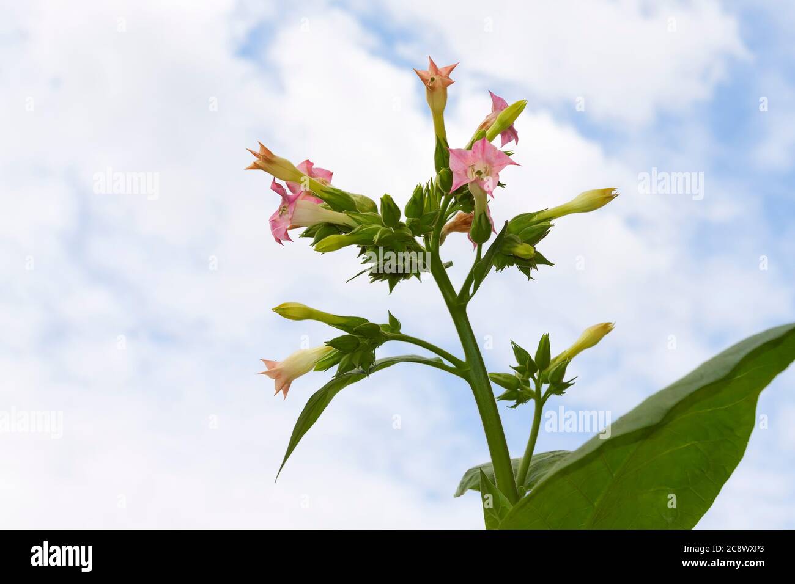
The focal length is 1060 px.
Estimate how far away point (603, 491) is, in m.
0.404
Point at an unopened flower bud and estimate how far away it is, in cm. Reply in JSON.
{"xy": [580, 203], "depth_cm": 54.1}
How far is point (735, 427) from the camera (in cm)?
42.5
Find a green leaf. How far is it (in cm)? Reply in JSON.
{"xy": [331, 391], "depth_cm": 48.7}
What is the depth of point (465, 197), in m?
0.504
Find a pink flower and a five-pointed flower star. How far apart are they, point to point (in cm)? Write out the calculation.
Pink flower: at (301, 212), depth: about 53.2 cm
Five-pointed flower star: at (477, 166), depth: about 49.0 cm
Gap in the image plane: about 8.8 cm
Depth gap = 53.2 - 49.0 = 4.2 cm
Total distance = sqrt(gap in the image plane^2 + depth gap^2) = sqrt(8.8^2 + 4.2^2) = 9.8 cm
